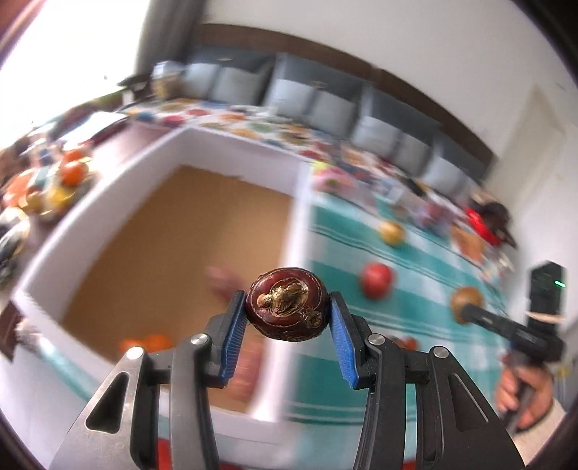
Can you tell if pixel [185, 150] is closer to the camera than pixel [280, 411]? Write 1 for yes and 0 for no.
0
How long would a straight line from pixel [185, 150] to pixel [252, 73] be?
approx 1.02 metres
Camera-to-pixel [436, 147] range?
Around 1.20 metres.
What is the distance between the camera and pixel [210, 205]?
About 0.41 metres from the camera.
distance camera pixel [327, 84]
Its depth is about 1.07 metres.
